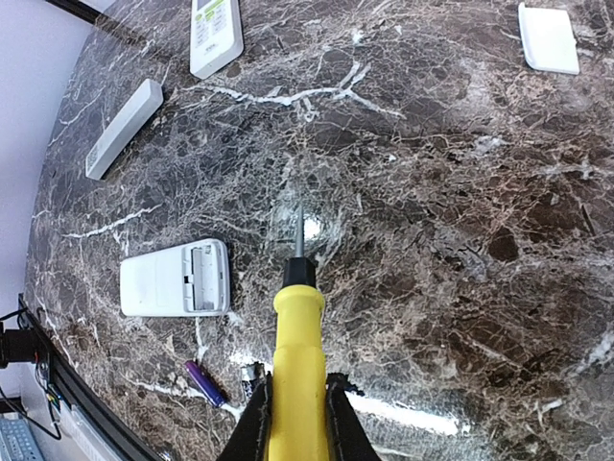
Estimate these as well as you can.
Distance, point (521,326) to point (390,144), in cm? Approximately 12.2cm.
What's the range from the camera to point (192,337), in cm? Approximately 24.1cm.
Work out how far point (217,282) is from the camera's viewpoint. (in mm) Approximately 216mm.
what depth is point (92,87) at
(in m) Approximately 0.464m.
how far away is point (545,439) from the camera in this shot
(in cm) Approximately 11.1cm.
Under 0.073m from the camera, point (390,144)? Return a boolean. False
